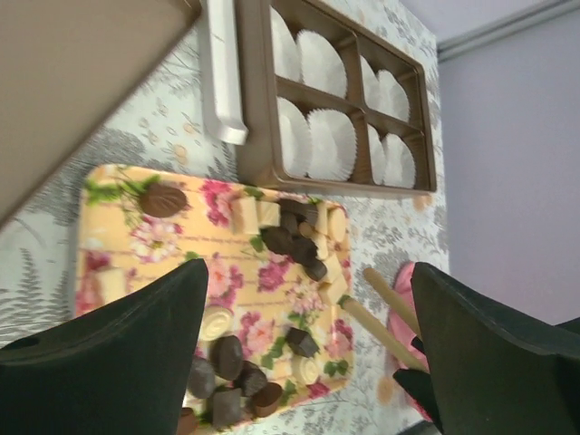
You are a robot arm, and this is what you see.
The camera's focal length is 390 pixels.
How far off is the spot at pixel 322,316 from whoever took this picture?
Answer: around 44.1 cm
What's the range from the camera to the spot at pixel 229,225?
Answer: around 36.7 cm
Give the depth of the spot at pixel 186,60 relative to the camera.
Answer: around 35.8 cm
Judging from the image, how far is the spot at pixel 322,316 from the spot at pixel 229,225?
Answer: around 15.9 cm
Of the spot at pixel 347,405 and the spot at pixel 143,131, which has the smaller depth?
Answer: the spot at pixel 143,131
